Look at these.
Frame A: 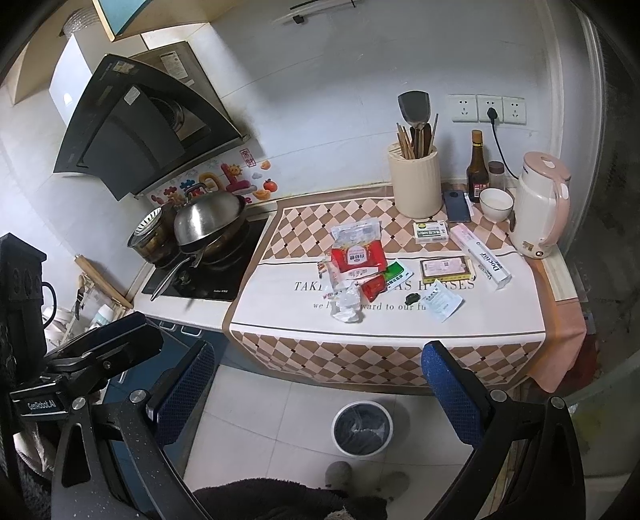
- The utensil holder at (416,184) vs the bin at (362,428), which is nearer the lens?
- the utensil holder
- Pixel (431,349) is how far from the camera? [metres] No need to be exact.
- ~0.11 m
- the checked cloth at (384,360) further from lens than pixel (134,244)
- no
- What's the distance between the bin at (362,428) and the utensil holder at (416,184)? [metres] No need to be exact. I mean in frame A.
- ~1.05 m
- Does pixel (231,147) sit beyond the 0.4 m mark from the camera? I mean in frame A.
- yes
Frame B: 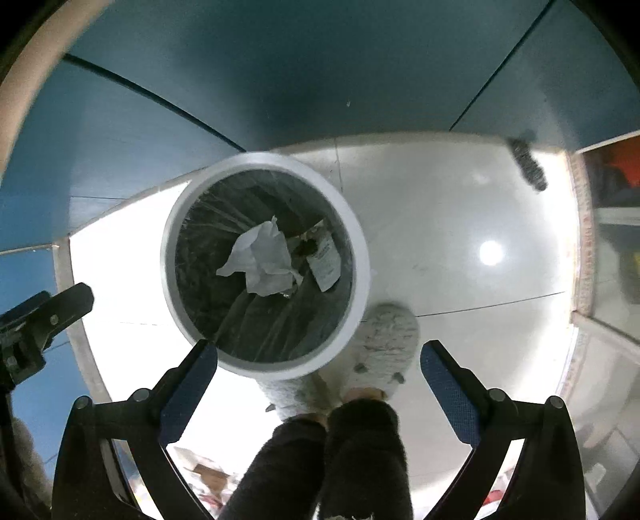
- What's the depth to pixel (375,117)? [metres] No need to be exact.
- ~0.31 m
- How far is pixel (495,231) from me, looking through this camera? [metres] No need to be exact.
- ~0.38 m
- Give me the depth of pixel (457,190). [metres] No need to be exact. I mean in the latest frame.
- ~0.38 m
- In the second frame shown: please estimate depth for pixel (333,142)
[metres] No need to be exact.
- ~0.40 m
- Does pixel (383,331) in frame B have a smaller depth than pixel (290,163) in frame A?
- yes
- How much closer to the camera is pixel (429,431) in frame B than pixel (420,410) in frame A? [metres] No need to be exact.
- 0.53 m
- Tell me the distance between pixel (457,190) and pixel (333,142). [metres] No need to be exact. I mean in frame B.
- ~0.24 m
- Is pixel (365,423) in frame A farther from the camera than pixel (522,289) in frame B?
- yes
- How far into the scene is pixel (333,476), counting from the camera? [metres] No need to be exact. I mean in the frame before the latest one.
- ~0.85 m
